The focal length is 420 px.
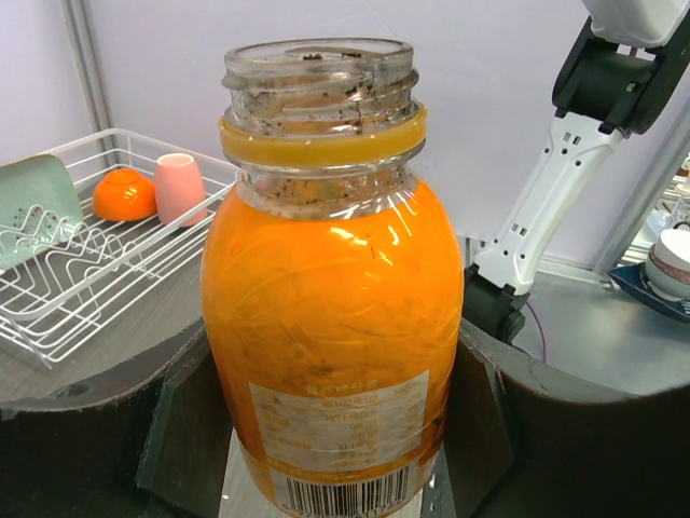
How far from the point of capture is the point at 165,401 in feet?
0.267

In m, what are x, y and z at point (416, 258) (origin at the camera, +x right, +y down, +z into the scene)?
(0.014, -0.001, 0.086)

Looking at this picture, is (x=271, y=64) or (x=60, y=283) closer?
(x=271, y=64)

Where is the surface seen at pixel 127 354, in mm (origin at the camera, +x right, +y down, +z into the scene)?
(-273, 117, 526)

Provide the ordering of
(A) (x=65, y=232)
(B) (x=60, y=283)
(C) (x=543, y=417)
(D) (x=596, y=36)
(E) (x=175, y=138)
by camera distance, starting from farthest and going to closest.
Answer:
(E) (x=175, y=138) > (A) (x=65, y=232) > (B) (x=60, y=283) > (D) (x=596, y=36) > (C) (x=543, y=417)

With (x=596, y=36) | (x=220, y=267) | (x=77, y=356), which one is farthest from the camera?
(x=77, y=356)

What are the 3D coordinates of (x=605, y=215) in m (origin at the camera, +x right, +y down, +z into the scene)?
(0.455, -0.081, 0.737)

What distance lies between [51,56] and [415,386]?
906 mm

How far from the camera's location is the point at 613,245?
2.457 feet

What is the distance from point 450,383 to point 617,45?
430 mm

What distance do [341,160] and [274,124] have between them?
0.013 meters

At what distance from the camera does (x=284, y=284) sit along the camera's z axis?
8.0 cm

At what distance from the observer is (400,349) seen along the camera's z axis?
0.086m

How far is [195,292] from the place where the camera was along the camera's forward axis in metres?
0.628

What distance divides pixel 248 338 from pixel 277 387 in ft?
0.041

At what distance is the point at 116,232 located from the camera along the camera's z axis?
0.706 metres

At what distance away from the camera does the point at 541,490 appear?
65 mm

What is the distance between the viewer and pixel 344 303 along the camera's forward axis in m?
0.080

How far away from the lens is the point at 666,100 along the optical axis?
401 millimetres

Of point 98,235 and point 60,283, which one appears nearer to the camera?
point 60,283

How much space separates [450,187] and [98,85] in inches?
27.64

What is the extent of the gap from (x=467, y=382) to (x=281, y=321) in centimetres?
4.8

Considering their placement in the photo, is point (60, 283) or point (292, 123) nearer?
point (292, 123)
